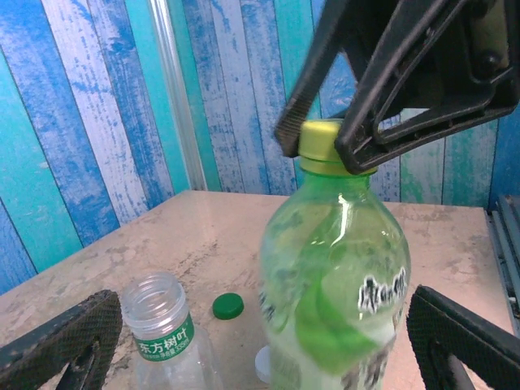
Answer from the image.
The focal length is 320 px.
Q: If motion from the bottle at (175, 359)'s position to the white cap at (262, 365)'s position continued one more equal step, would it end up to the left or right of the white cap at (262, 365)?
(A) right
(B) left
A: A
Q: To put a marker next to the bottle at (175, 359) on the side farthest from the white cap at (262, 365), should it go on the left or right of the bottle at (175, 359) in the photo?
(A) left
(B) right
A: A
Q: Pulled directly away from the camera, would the yellow-green cap at (320, 158) lead the way ahead of the bottle at (175, 359)?
(A) no
(B) yes
A: A
Q: Would a line sliding down from the top of the photo reach the bottle at (175, 359) before the yellow-green cap at (320, 158)?
(A) no
(B) yes
A: A
